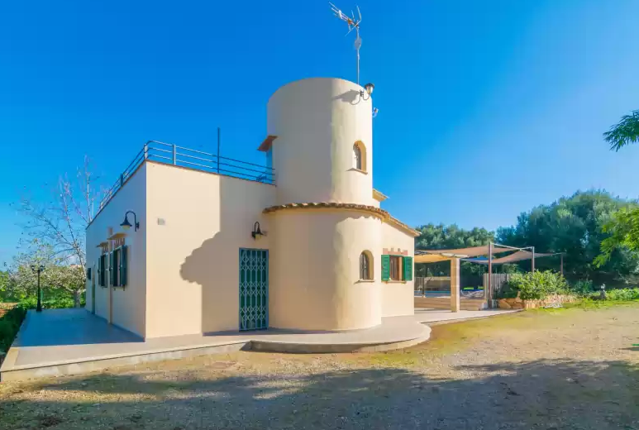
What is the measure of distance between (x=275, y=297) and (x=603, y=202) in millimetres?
29371

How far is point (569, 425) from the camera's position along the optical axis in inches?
166

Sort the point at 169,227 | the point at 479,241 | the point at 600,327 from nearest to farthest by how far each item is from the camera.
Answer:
the point at 169,227, the point at 600,327, the point at 479,241

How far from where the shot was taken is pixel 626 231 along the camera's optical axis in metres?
5.50

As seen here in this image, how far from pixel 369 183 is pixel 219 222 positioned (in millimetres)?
4687

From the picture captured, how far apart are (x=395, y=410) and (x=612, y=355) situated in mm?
6147

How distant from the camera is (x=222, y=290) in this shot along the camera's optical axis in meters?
9.84

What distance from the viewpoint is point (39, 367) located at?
6216mm

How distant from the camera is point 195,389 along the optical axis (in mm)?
5574

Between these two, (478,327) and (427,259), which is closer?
(478,327)

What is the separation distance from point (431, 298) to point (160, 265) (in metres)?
12.9

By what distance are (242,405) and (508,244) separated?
33.9 m

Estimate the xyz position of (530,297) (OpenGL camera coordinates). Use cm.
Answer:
(988, -386, -1776)

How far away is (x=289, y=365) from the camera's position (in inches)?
279

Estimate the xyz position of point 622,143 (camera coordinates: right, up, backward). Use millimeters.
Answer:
(4129, 975, -5207)

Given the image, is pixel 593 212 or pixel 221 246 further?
pixel 593 212

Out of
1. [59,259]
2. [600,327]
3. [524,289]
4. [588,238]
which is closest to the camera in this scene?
[600,327]

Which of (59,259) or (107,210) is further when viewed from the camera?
(59,259)

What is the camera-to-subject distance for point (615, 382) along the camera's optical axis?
5899mm

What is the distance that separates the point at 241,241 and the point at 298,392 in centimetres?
547

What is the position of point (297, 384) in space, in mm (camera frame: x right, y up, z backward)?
(-349, -2648, -5883)

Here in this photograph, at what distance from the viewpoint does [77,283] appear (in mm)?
21037

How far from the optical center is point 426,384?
5909mm
